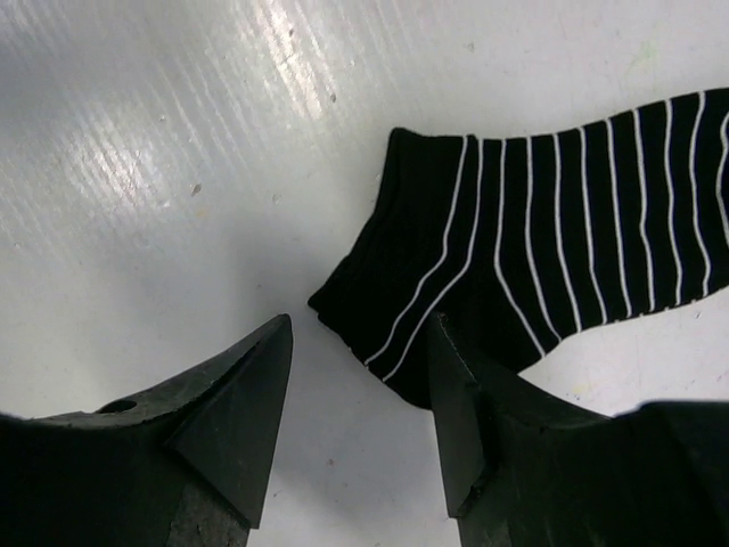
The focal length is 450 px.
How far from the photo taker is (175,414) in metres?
0.070

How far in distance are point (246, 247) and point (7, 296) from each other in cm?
7.1

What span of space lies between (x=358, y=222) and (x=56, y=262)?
92 mm

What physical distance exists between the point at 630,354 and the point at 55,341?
21.2 centimetres

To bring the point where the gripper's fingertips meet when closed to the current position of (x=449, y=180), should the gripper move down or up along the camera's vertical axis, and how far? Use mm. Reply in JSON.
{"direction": "up", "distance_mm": 49}

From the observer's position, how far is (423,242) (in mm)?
151

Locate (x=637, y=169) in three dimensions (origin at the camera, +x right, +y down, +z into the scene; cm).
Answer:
(9.7, -3.8, 16.3)

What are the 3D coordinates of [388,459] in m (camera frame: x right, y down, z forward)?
(0.006, 0.072, 0.171)

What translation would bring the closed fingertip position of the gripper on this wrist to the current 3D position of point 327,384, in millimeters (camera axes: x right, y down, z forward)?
(-11, 22, 10)

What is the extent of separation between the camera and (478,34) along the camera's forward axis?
0.144m

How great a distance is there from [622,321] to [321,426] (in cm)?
12.7

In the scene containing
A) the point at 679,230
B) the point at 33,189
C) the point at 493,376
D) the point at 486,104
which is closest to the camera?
the point at 493,376

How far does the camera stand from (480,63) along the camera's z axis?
146 millimetres

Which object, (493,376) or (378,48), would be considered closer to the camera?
(493,376)

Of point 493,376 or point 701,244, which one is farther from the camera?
point 701,244

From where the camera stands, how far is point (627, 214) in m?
0.166

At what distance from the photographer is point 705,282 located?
0.588ft

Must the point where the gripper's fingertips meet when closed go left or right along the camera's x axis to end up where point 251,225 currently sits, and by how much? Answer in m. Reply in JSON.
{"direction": "left", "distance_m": 0.033}

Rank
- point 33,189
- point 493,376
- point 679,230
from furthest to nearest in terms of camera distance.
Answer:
point 679,230 → point 33,189 → point 493,376

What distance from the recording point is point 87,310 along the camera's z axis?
0.448 ft

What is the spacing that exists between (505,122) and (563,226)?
0.043m

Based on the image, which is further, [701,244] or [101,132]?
[701,244]

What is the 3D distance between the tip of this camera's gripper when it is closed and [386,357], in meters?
0.017

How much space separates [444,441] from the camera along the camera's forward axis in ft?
0.365

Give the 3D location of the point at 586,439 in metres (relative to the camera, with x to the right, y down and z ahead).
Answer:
(0.020, 0.016, 0.042)

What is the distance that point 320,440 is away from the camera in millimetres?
163
